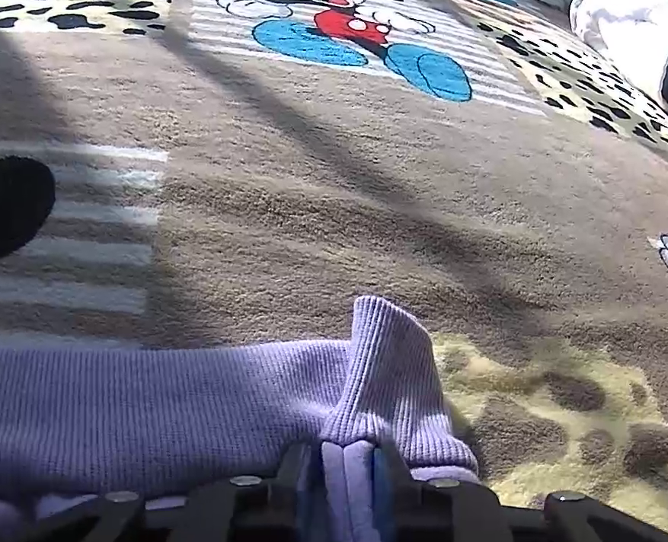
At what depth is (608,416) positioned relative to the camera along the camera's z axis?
21.7 centimetres

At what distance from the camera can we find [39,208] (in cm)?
21.1

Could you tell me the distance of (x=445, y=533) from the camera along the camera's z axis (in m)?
0.085

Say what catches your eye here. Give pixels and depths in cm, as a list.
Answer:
- cartoon blanket (301,201): 25.7 cm
- ribbed cuff (392,368): 17.2 cm
- purple sweatshirt (42,399): 14.4 cm

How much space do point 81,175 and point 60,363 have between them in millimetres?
108

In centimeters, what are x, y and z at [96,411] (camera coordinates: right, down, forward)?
(-6.7, 3.8, 14.6)

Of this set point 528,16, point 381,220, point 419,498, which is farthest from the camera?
point 528,16

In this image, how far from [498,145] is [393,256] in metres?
0.172

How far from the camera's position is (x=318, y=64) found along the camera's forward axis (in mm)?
397

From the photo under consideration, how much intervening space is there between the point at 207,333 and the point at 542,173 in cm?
26.8

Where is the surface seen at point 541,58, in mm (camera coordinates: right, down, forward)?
(242, -254, 605)

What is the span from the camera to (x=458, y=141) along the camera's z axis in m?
0.358

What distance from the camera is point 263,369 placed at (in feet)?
0.572

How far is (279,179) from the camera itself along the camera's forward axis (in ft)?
0.873

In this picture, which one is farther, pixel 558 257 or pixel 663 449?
pixel 558 257

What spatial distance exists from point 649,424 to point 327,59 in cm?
33.2

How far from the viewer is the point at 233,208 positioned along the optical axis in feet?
0.792

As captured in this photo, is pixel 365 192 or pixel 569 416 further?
pixel 365 192
